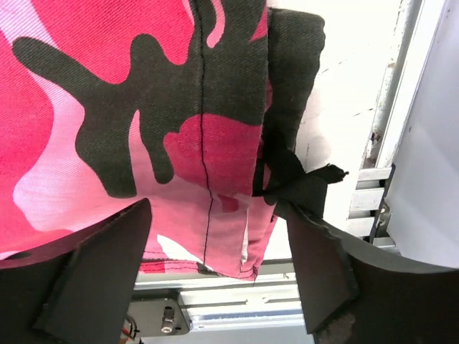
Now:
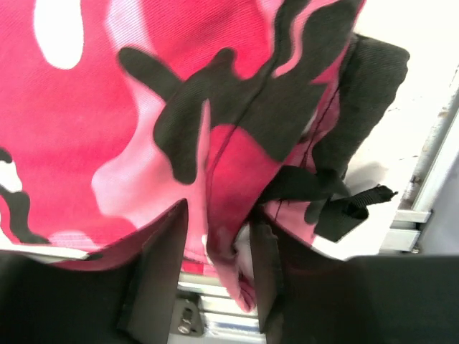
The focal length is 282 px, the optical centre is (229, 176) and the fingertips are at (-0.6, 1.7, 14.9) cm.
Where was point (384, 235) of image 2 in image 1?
[350, 197]
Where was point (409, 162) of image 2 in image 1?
[365, 117]
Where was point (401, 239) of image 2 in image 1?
[368, 199]
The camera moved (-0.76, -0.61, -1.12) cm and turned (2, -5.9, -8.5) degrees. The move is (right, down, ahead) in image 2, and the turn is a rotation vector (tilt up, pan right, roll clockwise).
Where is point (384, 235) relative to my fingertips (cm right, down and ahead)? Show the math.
Match in image 1: (350, 197)
Lens distortion: small
With the camera's turn undone = (350, 197) rotated by (-2, 5.9, 8.5) degrees = (381, 229)
Disparity in y = 229 - 235 = -6 px, too small to triangulate
Depth ≈ 17.7 cm
Right of the camera = (x - centre x) · depth / focal length = (384 - 229) · 17.7 / 282 = 9.7 cm
Down from the camera = (y - centre y) · depth / focal length = (235 - 176) · 17.7 / 282 = 3.7 cm
From the fingertips = (right, down, depth) - fingertips = (9.7, 3.7, 17.7) - (-0.6, 1.7, 14.9) = (10.3, 2.0, 2.8) cm
Between the fingers? no
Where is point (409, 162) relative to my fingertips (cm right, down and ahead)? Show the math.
Match in image 1: (365, 117)
Lens distortion: small
With the camera's turn undone = (365, 117) rotated by (-2, 5.9, 8.5) degrees = (409, 148)
Disparity in y = 148 - 162 = -14 px
Pixels from centre = 148 - 176 = -28 px
Depth = (focal length · move down - pixels from centre · move ahead) / disparity = (282 · (-0.61) - (-28) · (-1.12)) / (-14) = (-172.02 - 31.36) / (-14) = -203.38 / (-14) = 14.5 cm
Right of the camera = (x - centre x) · depth / focal length = (409 - 229) · 14.5 / 282 = 9.3 cm
Down from the camera = (y - centre y) · depth / focal length = (162 - 176) · 14.5 / 282 = -0.7 cm
From the fingertips = (right, down, depth) - fingertips = (9.3, -0.7, 14.5) - (-0.6, 1.7, 14.9) = (9.9, -2.4, -0.4) cm
Between the fingers? no
